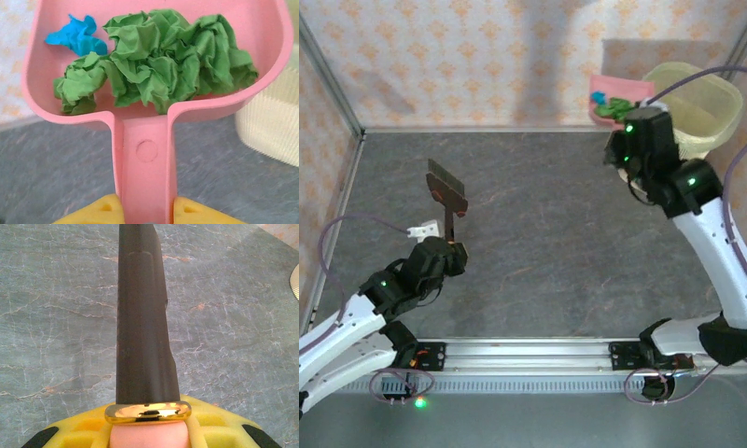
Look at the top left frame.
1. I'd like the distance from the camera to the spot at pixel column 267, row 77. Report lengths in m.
0.096 m.
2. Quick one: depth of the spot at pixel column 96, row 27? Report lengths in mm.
157 mm.
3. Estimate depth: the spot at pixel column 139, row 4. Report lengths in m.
0.158 m.
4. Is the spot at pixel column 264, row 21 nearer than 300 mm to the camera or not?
Yes.
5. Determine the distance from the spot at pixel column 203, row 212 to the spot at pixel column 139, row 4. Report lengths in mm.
136 mm.
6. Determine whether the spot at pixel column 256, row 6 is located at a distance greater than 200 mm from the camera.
No.
